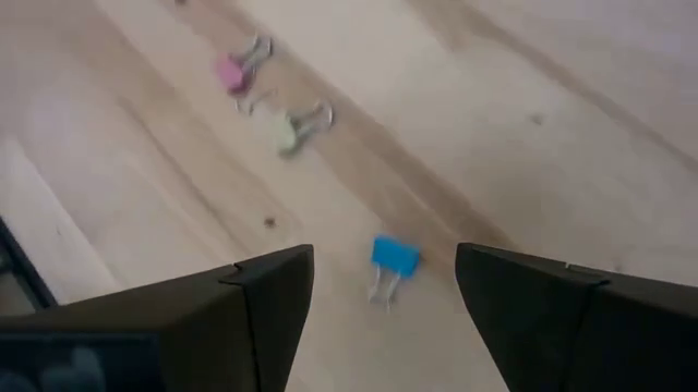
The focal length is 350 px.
**Question:** What's the as-the-crow-flies distance from the blue clip near (x=393, y=258) to the spot at pixel (x=85, y=205)? Answer in a sentence.
**Answer:** The distance from the blue clip near (x=393, y=258) to the spot at pixel (x=85, y=205) is 16.1 cm.

**Question:** Along the viewing direction, how far away is the spot at pixel (x=458, y=51)? Answer in a sentence.
**Answer:** From where the picture was taken, the spot at pixel (x=458, y=51) is about 11.2 cm away.

**Question:** What is the distance between the spot at pixel (x=208, y=56) and the spot at pixel (x=497, y=220), measured point to point? Reply in plain English.
**Answer:** Straight-line distance, the spot at pixel (x=208, y=56) to the spot at pixel (x=497, y=220): 12.9 cm.

**Question:** is the spot at pixel (x=208, y=56) more distant from the lens than the blue clip near (x=393, y=258)
Write 1 for yes and 0 for no.
**Answer:** 1

**Question:** Nearer to camera: the spot at pixel (x=635, y=112), or the spot at pixel (x=300, y=171)? Answer in a sentence.
**Answer:** Out of the spot at pixel (x=635, y=112) and the spot at pixel (x=300, y=171), closest to the camera is the spot at pixel (x=635, y=112).

**Question:** Depth comparison between the spot at pixel (x=14, y=108) and the spot at pixel (x=497, y=220): which is farther? Answer in a sentence.
**Answer:** Between the spot at pixel (x=497, y=220) and the spot at pixel (x=14, y=108), the one that lies farther from the camera is the spot at pixel (x=14, y=108).

**Question:** Quick check: how far is the spot at pixel (x=300, y=171) from the spot at pixel (x=14, y=108)? Answer in a sentence.
**Answer:** The 3D distance between the spot at pixel (x=300, y=171) and the spot at pixel (x=14, y=108) comes to 18.3 cm.

